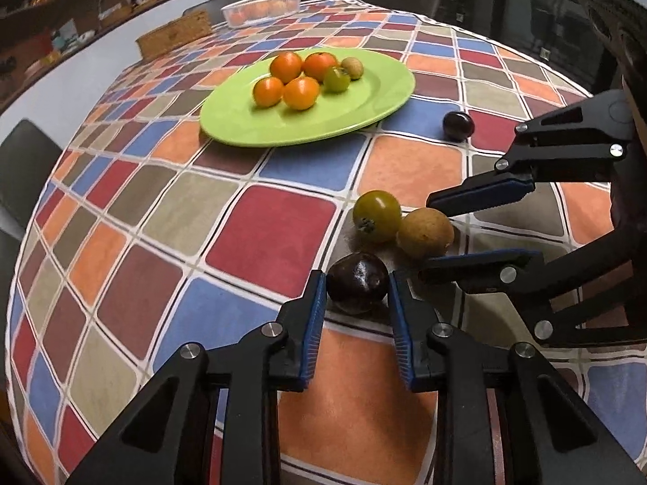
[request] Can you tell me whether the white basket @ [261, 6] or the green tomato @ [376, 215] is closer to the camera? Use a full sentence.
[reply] Weighing the white basket @ [261, 6] against the green tomato @ [376, 215] for camera distance, the nearer is the green tomato.
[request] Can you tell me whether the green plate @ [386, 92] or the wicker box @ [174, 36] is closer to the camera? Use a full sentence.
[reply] Weighing the green plate @ [386, 92] against the wicker box @ [174, 36] for camera distance, the nearer is the green plate.
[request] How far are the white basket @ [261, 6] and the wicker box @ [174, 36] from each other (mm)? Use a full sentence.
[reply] distance from the white basket @ [261, 6] to the wicker box @ [174, 36] is roughly 302 millimeters
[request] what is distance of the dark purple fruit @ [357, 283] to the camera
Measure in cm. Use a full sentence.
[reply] Relative to the camera, the dark purple fruit @ [357, 283] sits at a depth of 11.2 centimeters.
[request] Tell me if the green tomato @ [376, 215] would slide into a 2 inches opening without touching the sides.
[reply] yes
